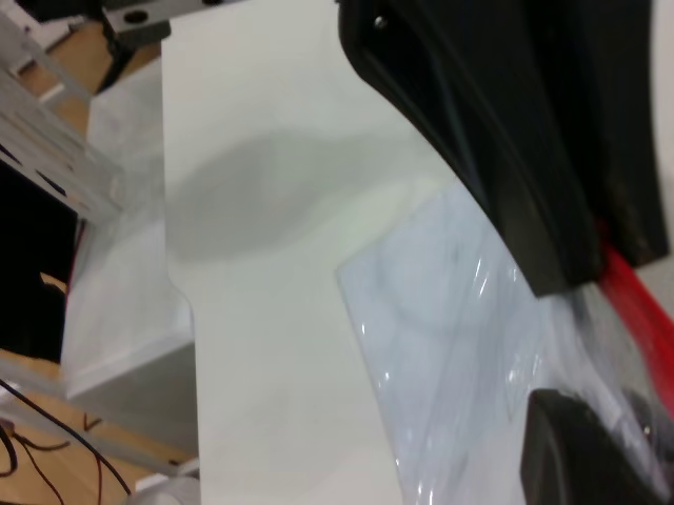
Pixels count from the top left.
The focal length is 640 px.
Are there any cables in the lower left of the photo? Yes, there are.
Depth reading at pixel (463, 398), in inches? 13.2 in
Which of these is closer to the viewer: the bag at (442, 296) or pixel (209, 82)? the bag at (442, 296)
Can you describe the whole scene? A black gripper reaches in from the upper right over a white tabletop, close to some crinkled see-through material and a red strip. To the left, past the table's edge, there are pale furniture or frame parts, and dark cables run over a wood-coloured floor.
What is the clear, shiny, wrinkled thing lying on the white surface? It looks like a clear plastic bag.
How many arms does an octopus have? Eight arms.
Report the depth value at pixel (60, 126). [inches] 49.5 in
